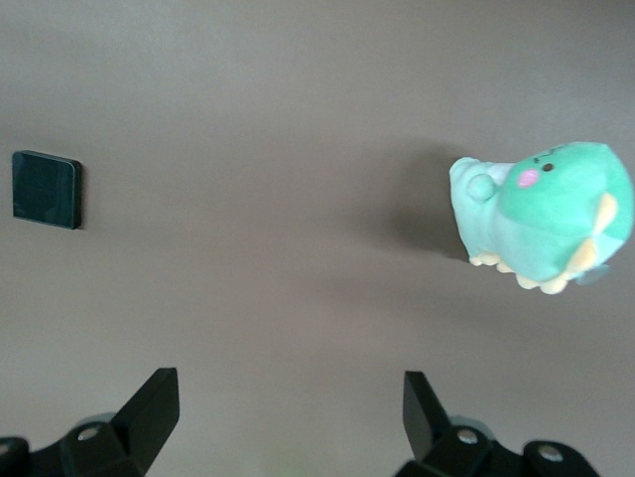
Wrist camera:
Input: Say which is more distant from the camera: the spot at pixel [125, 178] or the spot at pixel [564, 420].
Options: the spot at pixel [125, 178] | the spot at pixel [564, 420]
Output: the spot at pixel [564, 420]
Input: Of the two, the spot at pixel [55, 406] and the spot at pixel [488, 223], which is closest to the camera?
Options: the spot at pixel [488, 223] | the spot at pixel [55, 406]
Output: the spot at pixel [488, 223]
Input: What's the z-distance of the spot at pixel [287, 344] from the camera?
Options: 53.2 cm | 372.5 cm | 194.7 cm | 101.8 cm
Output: 53.2 cm
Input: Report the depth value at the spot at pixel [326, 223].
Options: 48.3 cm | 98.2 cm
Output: 48.3 cm
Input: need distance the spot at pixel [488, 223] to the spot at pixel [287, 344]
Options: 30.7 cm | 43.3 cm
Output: 30.7 cm
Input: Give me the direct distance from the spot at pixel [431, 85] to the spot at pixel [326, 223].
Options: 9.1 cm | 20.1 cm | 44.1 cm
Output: 20.1 cm
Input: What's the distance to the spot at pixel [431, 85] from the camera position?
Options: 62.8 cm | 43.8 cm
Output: 43.8 cm
